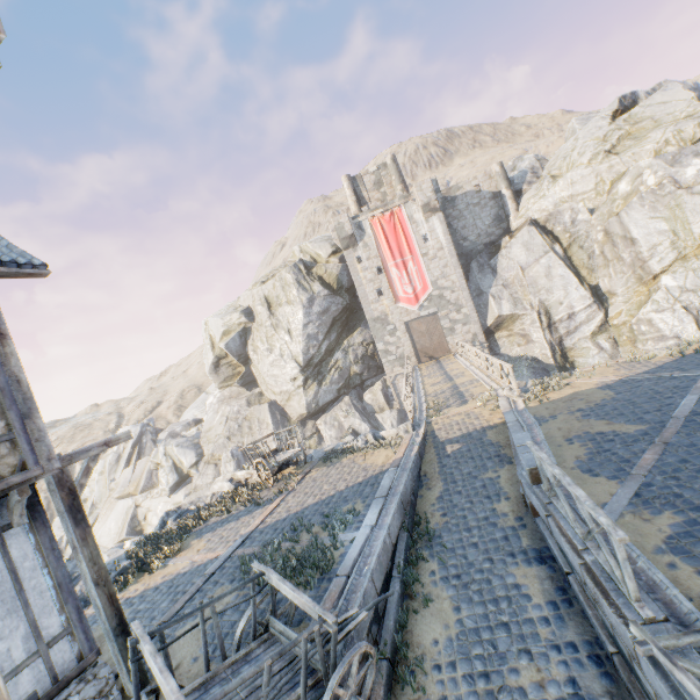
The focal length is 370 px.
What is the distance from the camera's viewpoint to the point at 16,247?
19.3 ft

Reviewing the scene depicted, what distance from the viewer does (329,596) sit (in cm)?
660

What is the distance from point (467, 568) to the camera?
8.20 metres

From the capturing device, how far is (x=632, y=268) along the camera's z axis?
82.5ft

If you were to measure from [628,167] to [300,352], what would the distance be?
28.1m

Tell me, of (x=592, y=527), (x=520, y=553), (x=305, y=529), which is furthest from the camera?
(x=305, y=529)

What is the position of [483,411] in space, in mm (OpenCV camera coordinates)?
(5178, 2394, 14531)

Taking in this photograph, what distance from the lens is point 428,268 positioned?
3230 centimetres

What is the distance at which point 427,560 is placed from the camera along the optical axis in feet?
28.5

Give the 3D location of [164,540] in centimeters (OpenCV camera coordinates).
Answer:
(-584, 597, 1153)

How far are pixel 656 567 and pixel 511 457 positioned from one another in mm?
6122

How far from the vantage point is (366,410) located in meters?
33.8

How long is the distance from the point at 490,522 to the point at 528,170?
3464 cm

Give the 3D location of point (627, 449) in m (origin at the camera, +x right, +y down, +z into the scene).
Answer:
(6.12, 2.21, 8.30)

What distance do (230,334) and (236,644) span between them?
119ft

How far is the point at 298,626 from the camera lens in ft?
20.8

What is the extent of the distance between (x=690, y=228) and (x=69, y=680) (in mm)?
31474

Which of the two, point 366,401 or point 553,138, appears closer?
point 366,401

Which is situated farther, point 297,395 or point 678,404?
point 297,395

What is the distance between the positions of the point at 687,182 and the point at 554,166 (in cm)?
1096

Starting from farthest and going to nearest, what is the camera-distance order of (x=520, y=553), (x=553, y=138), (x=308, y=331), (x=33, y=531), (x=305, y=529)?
1. (x=553, y=138)
2. (x=308, y=331)
3. (x=305, y=529)
4. (x=520, y=553)
5. (x=33, y=531)

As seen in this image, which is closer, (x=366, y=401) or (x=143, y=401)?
(x=366, y=401)

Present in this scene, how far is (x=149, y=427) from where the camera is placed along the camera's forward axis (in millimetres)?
40810
